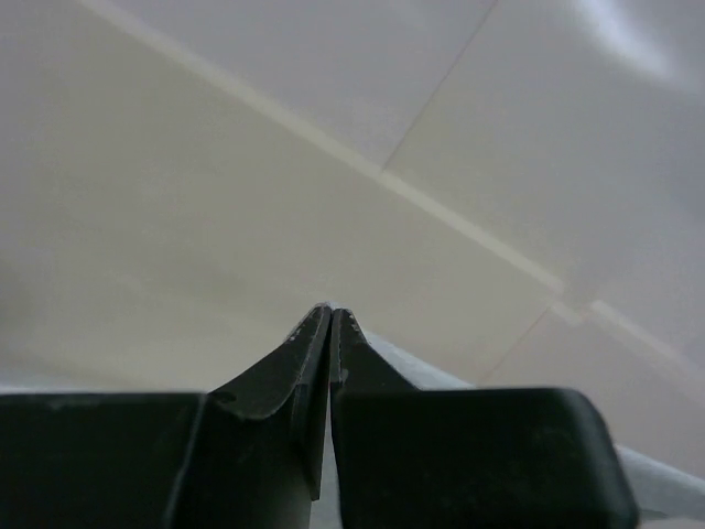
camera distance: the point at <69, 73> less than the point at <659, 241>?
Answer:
Yes.
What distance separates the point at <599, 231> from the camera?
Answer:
The point at <599, 231> sits about 33.2 inches away.
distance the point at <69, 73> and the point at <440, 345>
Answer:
Best guess: 30.1 inches.
